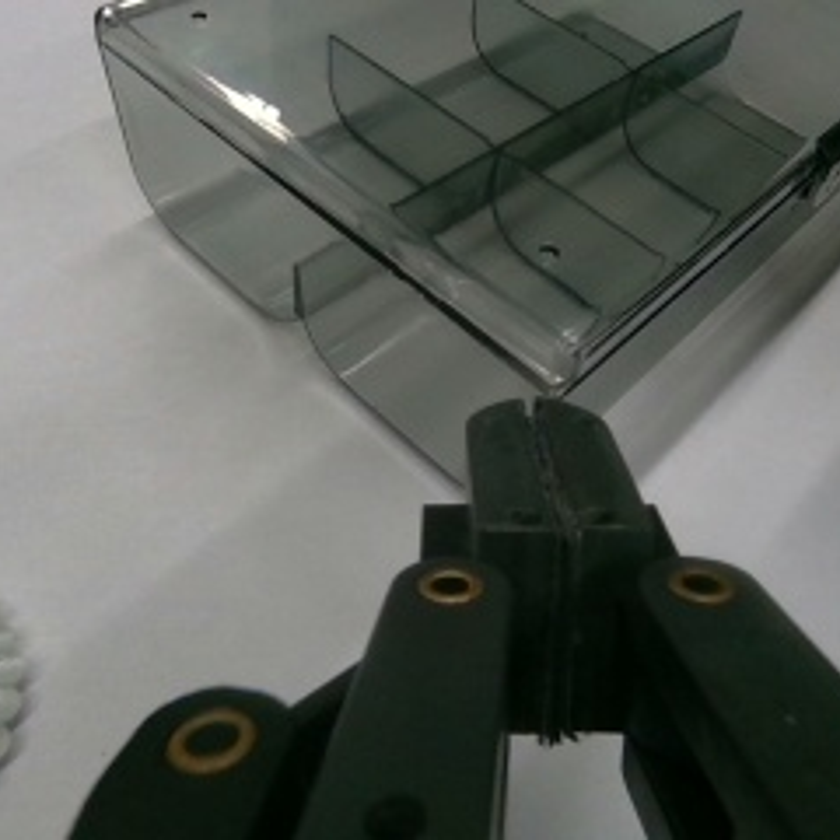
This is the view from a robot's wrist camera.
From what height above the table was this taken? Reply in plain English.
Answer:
The camera is at 13.4 cm.
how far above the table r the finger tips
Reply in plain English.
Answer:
The tips are 3.9 cm up.
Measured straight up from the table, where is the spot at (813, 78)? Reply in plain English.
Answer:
Its height is 1.9 cm.
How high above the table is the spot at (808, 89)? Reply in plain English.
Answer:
It's 1.5 cm up.
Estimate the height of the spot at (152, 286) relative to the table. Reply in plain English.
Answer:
Its height is 0.0 cm.
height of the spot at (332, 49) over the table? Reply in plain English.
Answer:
Its height is 2.3 cm.
